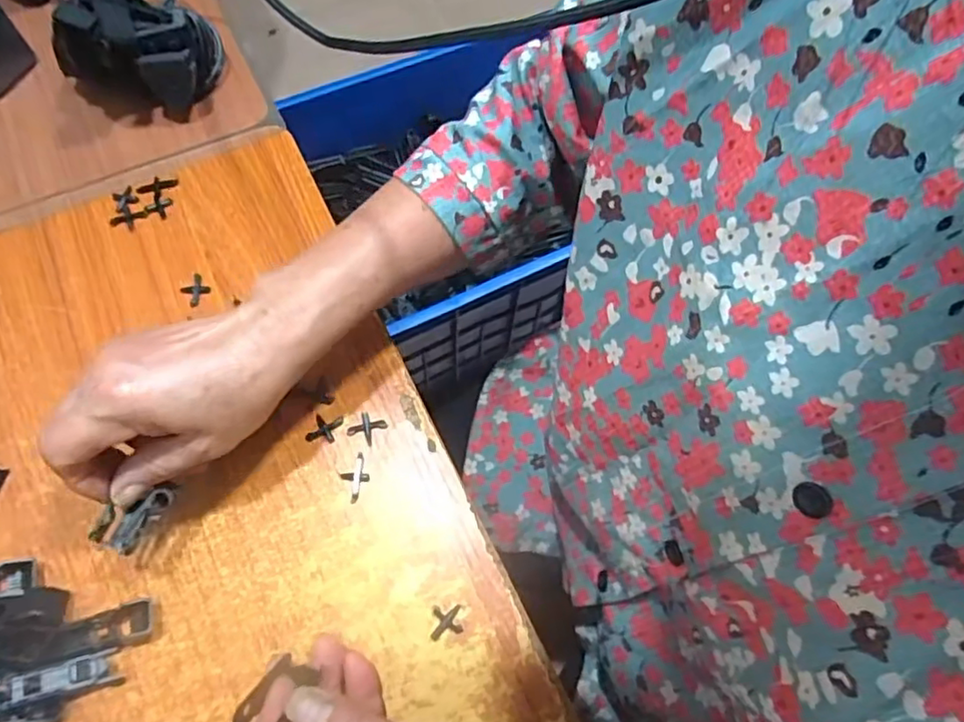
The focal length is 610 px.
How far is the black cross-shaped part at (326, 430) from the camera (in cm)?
38.1
